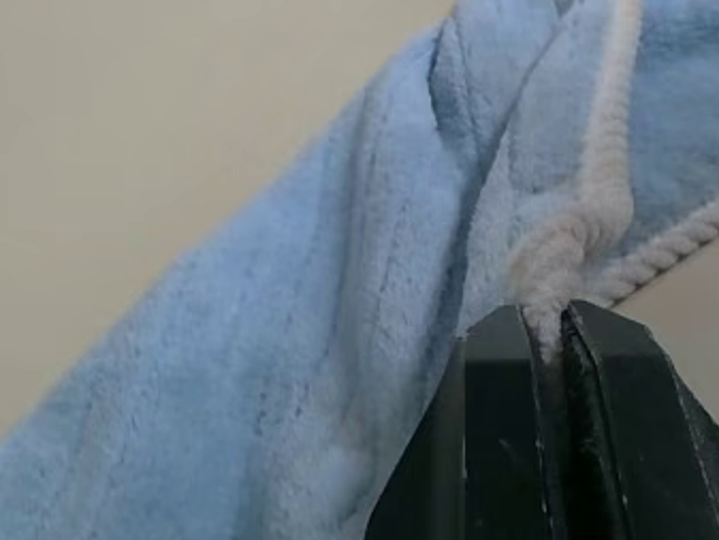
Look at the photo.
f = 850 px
Query: Taking 10 cm as the threshold, is the surface at (297, 199) beyond it from the camera?
[A] No
[B] Yes
Result: [B] Yes
Query: How far into the scene is the surface at (124, 353), counting from the camera?
[A] 46 cm
[B] 28 cm
[C] 17 cm
Result: [C] 17 cm
Query: Is the surface at (508, 442) at less than 10 cm from the camera?
[A] Yes
[B] No
Result: [A] Yes
